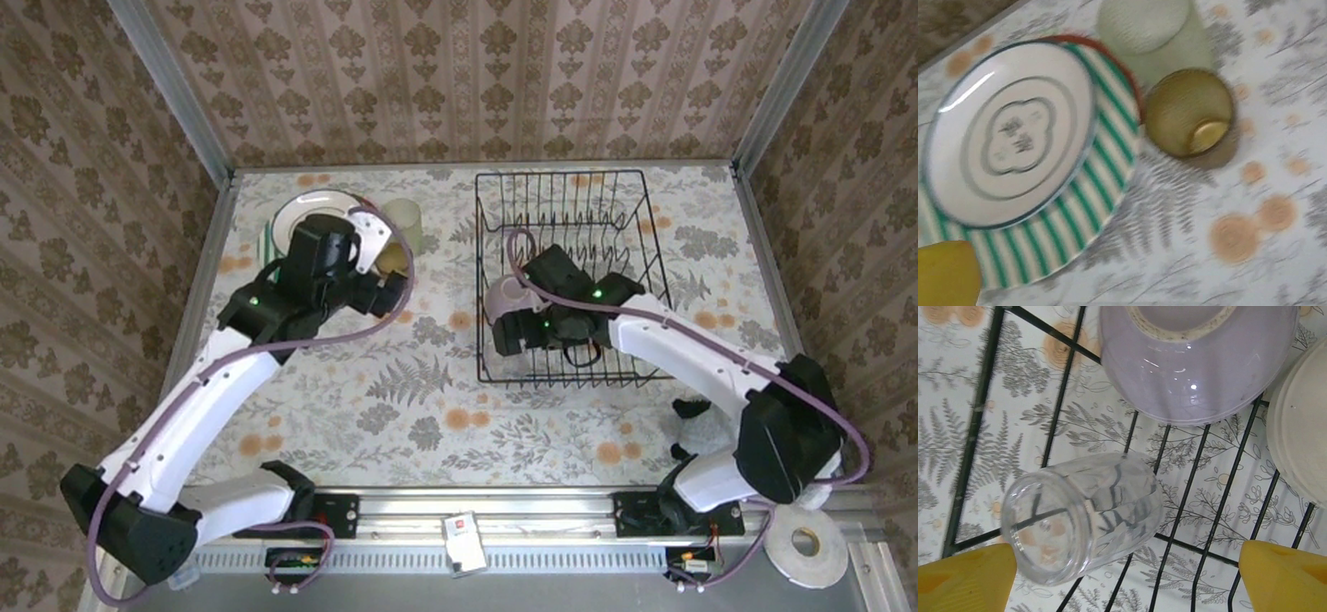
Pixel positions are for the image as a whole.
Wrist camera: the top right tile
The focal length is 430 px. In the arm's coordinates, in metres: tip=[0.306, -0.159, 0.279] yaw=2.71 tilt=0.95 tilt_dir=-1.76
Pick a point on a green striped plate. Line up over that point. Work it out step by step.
Green striped plate: at (1079, 210)
Where the gripper would land: (1301, 292)
Offset right in the image ≈ -0.183 m
Offset up in the image ≈ 0.071 m
Image right, in the arm's axes = (cos(yaw), sin(yaw)) = (cos(2.71), sin(2.71)) = (-0.908, 0.418)
Image up, in the arm's axes = (-sin(yaw), cos(yaw)) = (-0.418, -0.908)
Move = offset right × image right + offset up × image up = -0.183 × (-0.908, 0.418) + 0.071 × (-0.418, -0.908) = (0.136, -0.141) m
Target = tip + move = (0.306, -0.159) + (0.136, -0.141) = (0.442, -0.300) m
Length of the move = √(0.136² + (-0.141)²) = 0.196 m
Already lined up (within 0.02 m)? 0.196 ≥ 0.02, so no
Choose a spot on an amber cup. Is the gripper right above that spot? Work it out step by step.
Amber cup: at (1191, 112)
Where the gripper would land: (1301, 292)
Offset right in the image ≈ -0.074 m
Offset up in the image ≈ 0.149 m
Image right, in the arm's axes = (cos(yaw), sin(yaw)) = (cos(2.71), sin(2.71)) = (-0.908, 0.418)
Image up, in the arm's axes = (-sin(yaw), cos(yaw)) = (-0.418, -0.908)
Move = offset right × image right + offset up × image up = -0.074 × (-0.908, 0.418) + 0.149 × (-0.418, -0.908) = (0.005, -0.166) m
Target = tip + move = (0.306, -0.159) + (0.005, -0.166) = (0.311, -0.325) m
Length of the move = √(0.005² + (-0.166)²) = 0.166 m
Lined up (within 0.02 m)? 0.166 ≥ 0.02, so no
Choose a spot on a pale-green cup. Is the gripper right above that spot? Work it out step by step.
Pale-green cup: at (1149, 25)
Where the gripper would land: (1301, 292)
Offset right in the image ≈ -0.097 m
Offset up in the image ≈ 0.220 m
Image right, in the arm's axes = (cos(yaw), sin(yaw)) = (cos(2.71), sin(2.71)) = (-0.908, 0.418)
Image up, in the arm's axes = (-sin(yaw), cos(yaw)) = (-0.418, -0.908)
Move = offset right × image right + offset up × image up = -0.097 × (-0.908, 0.418) + 0.220 × (-0.418, -0.908) = (-0.004, -0.240) m
Target = tip + move = (0.306, -0.159) + (-0.004, -0.240) = (0.302, -0.399) m
Length of the move = √((-0.004)² + (-0.240)²) = 0.240 m
Lined up (within 0.02 m)? 0.240 ≥ 0.02, so no
